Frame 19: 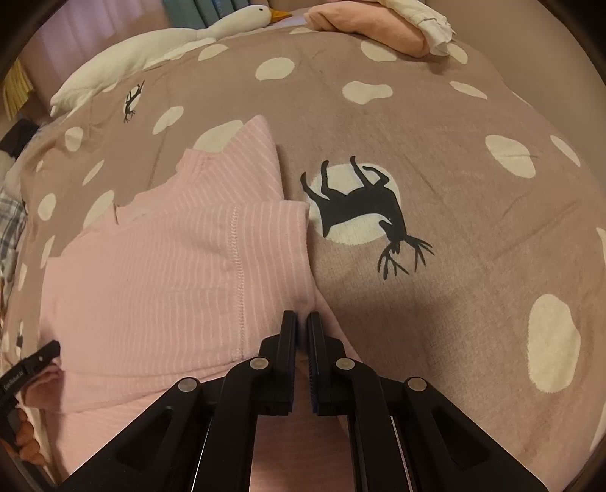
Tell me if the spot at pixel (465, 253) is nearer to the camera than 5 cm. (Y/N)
N
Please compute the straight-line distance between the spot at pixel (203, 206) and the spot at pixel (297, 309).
Somewhere around 10.1 cm.
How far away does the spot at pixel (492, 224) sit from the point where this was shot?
Its depth is about 12.6 cm.
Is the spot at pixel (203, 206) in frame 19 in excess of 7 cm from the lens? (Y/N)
Y
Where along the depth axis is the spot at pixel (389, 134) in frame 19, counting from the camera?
18.2 cm from the camera.
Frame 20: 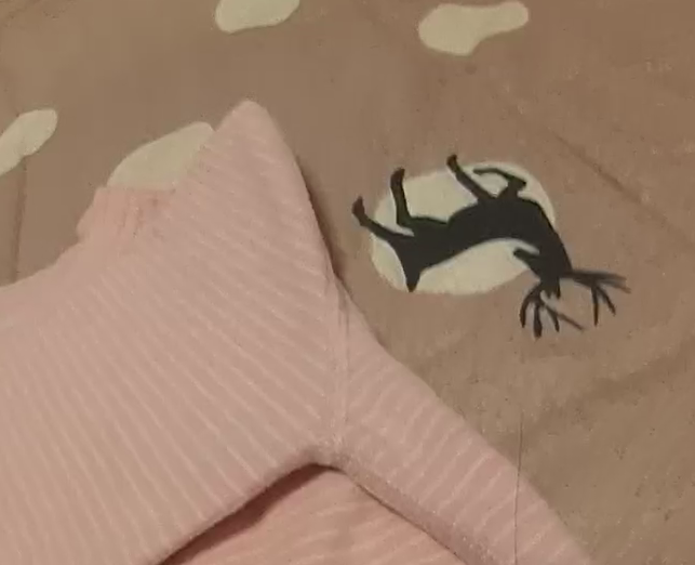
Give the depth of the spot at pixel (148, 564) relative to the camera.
The spot at pixel (148, 564) sits about 15.4 cm away.
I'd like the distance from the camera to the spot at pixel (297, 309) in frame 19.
The depth is 11.4 cm.
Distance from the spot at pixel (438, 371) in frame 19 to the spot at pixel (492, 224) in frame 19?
Approximately 11.1 cm.
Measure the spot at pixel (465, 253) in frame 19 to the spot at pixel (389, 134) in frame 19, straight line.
Straight line: 12.8 cm.
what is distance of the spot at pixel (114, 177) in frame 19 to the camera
I'd say 26.1 cm.
